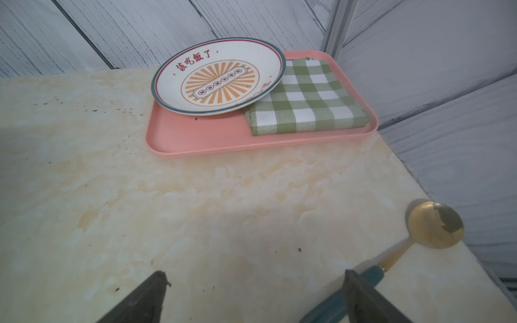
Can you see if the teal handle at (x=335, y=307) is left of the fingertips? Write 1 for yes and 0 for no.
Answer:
0
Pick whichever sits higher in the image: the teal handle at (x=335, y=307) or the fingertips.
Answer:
The fingertips are higher in the image.
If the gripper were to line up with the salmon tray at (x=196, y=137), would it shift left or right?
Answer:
Should be left.
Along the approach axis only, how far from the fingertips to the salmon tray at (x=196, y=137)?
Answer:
It's 0.16 m.
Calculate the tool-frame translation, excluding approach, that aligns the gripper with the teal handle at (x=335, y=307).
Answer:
It's 0.06 m to the right and 0.06 m down.
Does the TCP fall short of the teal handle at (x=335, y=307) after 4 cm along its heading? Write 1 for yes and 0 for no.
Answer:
0
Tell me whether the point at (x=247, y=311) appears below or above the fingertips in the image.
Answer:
The point at (x=247, y=311) appears below the fingertips in the image.
